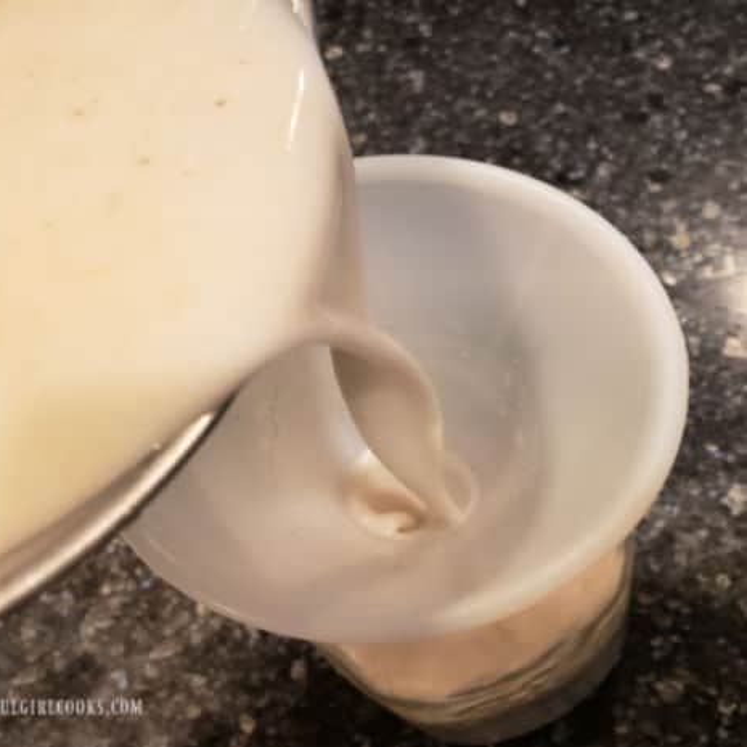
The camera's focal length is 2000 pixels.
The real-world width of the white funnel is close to 115 millimetres.
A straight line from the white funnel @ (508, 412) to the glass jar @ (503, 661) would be 66 millimetres long.
